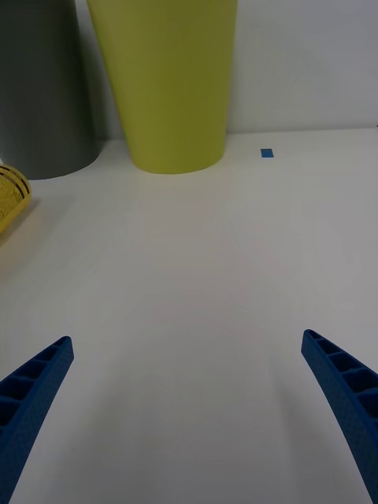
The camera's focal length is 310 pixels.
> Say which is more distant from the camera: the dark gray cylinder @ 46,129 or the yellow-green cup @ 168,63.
The dark gray cylinder.
